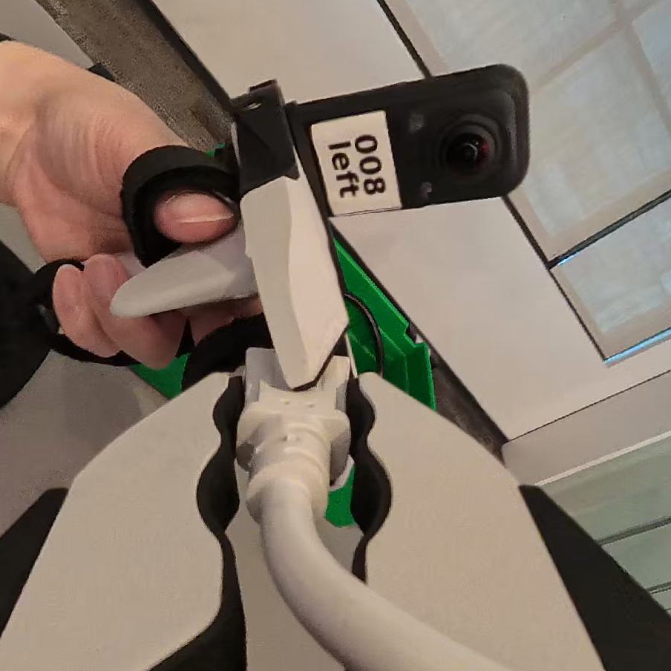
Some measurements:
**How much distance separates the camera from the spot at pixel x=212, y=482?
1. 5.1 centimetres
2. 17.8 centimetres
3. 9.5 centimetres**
3

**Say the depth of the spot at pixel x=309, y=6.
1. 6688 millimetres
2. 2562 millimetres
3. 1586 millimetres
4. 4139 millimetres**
2

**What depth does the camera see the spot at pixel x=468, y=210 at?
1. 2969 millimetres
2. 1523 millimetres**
1

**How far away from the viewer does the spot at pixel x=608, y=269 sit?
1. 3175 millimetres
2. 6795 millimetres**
1

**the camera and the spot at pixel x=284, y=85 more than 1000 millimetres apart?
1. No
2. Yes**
2

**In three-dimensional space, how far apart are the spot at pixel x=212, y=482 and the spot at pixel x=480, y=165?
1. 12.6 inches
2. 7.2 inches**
2

